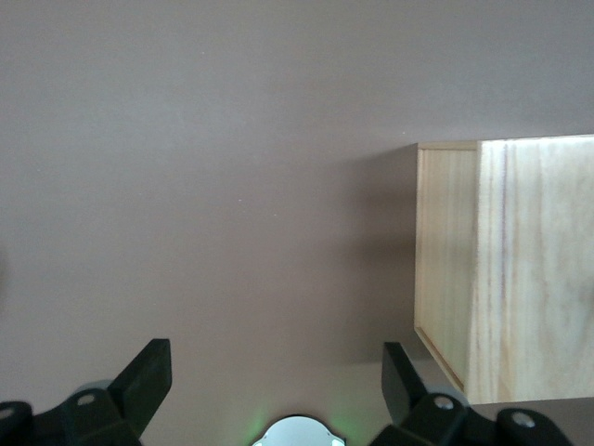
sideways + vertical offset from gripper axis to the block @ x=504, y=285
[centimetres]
It's 26.2 centimetres right and 3.4 centimetres down.
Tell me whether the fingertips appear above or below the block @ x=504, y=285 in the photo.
In the photo, the fingertips are below the block @ x=504, y=285.
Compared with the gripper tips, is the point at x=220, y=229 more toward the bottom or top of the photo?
The point at x=220, y=229 is nearer the top of the photo than the gripper tips.
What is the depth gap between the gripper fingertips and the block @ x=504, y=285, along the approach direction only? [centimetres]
Approximately 27.5 centimetres.
